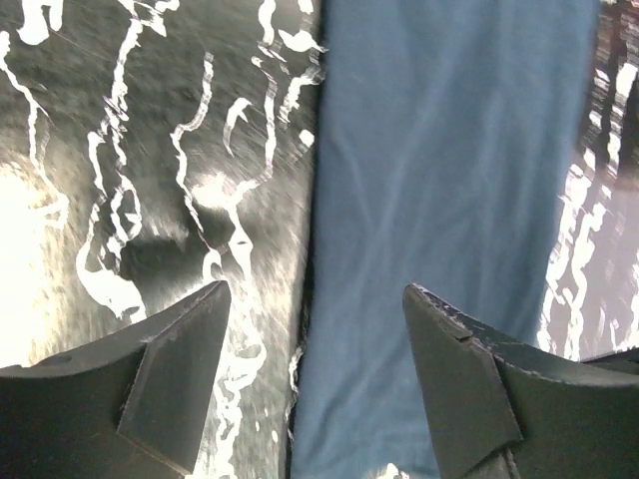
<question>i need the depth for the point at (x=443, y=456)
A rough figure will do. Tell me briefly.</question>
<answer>10 cm, roughly.</answer>
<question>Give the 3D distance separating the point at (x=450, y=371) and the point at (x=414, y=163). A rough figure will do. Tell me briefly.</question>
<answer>Around 17 cm, point to point.</answer>
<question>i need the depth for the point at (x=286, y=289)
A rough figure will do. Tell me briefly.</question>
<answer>About 22 cm from the camera.</answer>
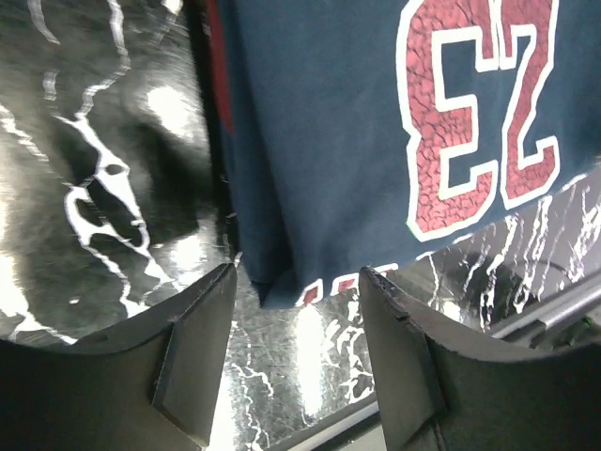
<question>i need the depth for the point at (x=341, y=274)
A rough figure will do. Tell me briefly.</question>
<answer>16 cm, roughly.</answer>
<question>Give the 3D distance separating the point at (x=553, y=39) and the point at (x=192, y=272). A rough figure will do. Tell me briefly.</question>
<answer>Around 23 cm, point to point.</answer>
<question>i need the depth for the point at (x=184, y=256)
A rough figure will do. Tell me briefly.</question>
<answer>About 17 cm from the camera.</answer>
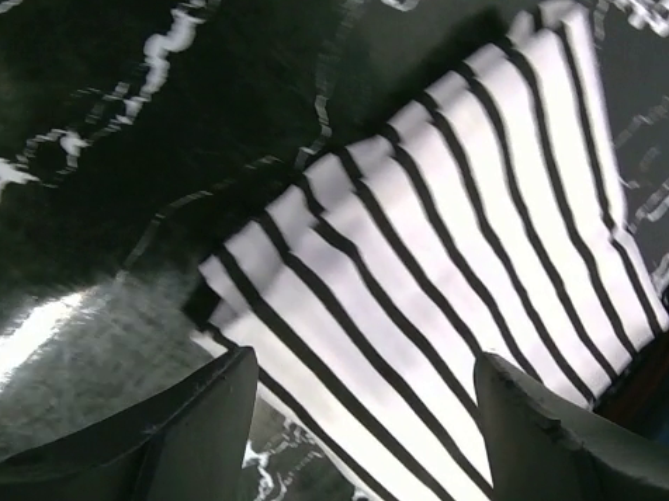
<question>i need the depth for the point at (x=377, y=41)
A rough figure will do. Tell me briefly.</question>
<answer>20 cm, roughly.</answer>
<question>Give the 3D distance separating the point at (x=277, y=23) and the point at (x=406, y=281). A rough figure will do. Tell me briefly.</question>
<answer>Around 10 cm, point to point.</answer>
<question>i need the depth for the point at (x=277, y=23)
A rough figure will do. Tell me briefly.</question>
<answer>About 18 cm from the camera.</answer>
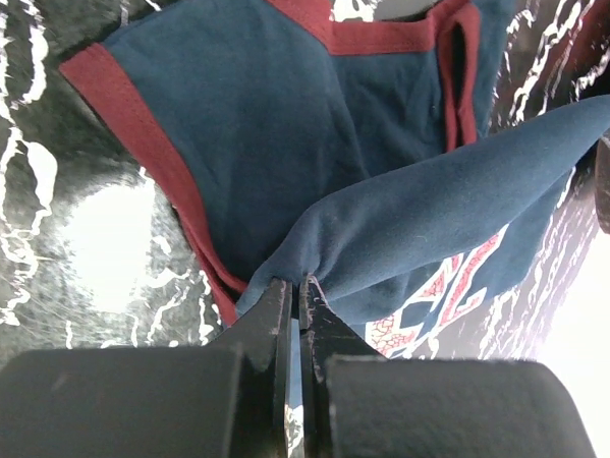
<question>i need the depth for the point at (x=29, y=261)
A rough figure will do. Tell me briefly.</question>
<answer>17 cm, roughly.</answer>
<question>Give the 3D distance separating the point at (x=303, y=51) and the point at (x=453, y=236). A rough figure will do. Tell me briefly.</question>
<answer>Around 12 cm, point to point.</answer>
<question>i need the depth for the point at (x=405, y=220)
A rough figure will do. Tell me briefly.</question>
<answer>About 16 cm from the camera.</answer>
